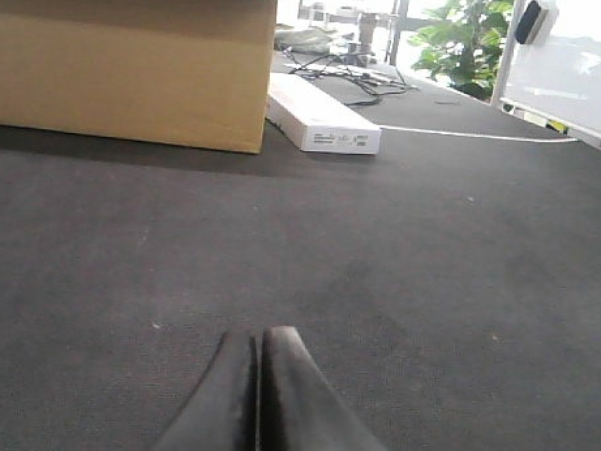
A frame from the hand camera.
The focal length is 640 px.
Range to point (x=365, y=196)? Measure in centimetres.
approx. 88.3 centimetres
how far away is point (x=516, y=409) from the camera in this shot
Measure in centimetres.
approx. 45.5 centimetres
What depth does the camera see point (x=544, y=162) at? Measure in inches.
approx. 48.8 inches
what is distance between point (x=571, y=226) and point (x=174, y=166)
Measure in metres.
approx. 0.538 metres
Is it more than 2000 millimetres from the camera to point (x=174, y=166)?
no
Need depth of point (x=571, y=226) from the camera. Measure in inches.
approx. 34.6 inches
